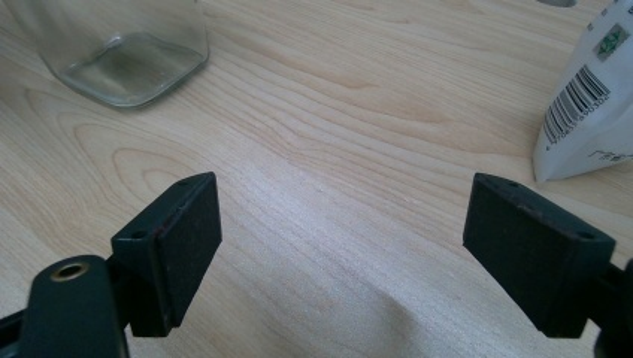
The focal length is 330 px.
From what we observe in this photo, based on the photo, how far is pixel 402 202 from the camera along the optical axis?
15.0 cm

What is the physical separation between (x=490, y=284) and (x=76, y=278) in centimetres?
13.5

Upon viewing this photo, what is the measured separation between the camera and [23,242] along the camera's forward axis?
12.5cm

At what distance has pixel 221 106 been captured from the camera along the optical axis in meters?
0.182

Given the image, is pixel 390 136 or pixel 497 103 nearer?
pixel 390 136

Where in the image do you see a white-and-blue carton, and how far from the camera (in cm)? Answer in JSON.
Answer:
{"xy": [590, 112], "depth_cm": 14.1}

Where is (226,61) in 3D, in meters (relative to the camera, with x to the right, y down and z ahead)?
(-0.058, -0.076, 0.209)

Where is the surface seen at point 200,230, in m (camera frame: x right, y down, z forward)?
(-0.030, 0.013, 0.083)

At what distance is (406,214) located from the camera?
0.146 m

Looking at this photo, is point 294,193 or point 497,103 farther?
point 497,103

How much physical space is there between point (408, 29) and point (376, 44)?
3.8 cm

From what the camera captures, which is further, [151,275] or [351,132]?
[351,132]

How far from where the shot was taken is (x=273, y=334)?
0.364 feet

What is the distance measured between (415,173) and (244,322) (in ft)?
0.340

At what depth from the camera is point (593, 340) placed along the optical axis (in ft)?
0.333

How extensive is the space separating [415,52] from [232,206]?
175 mm

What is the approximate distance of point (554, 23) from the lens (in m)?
0.280

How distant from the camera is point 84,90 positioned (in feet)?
0.597
